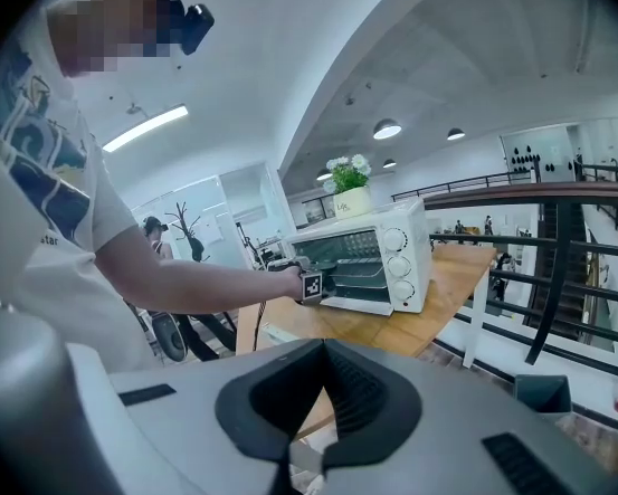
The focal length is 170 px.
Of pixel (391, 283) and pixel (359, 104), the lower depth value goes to pixel (391, 283).
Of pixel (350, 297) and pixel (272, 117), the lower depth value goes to pixel (350, 297).
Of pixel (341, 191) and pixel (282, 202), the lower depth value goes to pixel (341, 191).
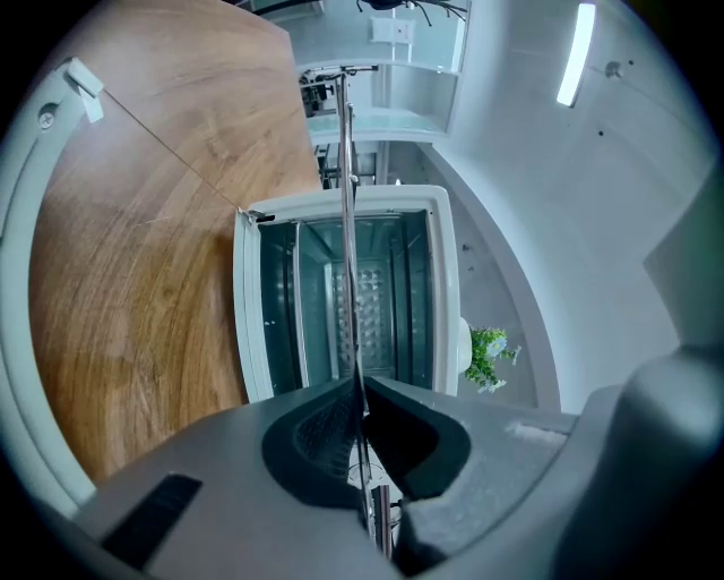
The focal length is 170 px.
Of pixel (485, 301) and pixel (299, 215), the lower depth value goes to pixel (299, 215).
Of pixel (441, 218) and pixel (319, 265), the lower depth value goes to pixel (441, 218).
